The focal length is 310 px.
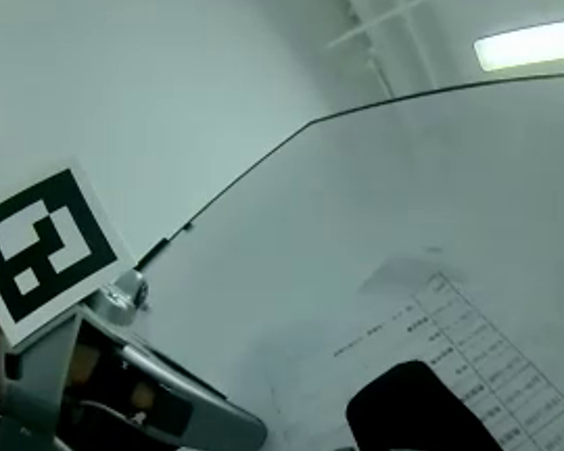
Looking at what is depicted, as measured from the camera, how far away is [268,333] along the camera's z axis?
0.290 m

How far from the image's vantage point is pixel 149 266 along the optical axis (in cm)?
78.3

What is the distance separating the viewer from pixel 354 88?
2438 mm

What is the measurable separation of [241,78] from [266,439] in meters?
1.832

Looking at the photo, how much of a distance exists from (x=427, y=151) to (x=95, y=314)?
422mm

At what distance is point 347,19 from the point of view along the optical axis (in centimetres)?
241.3

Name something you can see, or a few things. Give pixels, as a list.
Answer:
- block (410, 414)

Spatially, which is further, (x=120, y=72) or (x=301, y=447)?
(x=120, y=72)

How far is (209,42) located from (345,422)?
2094mm

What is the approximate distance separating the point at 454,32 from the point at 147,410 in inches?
107.73

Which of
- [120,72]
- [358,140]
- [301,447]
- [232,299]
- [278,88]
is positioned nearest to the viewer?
[301,447]

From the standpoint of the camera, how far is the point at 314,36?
2.308 meters

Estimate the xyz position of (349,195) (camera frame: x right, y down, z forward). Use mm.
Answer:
(91, -43, 428)

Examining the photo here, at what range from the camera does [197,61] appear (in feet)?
5.416

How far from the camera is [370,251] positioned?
11.62 inches

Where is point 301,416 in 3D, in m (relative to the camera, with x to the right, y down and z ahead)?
(0.009, 0.128, 0.189)

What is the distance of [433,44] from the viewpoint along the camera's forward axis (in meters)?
2.186

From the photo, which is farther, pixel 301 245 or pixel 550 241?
pixel 301 245
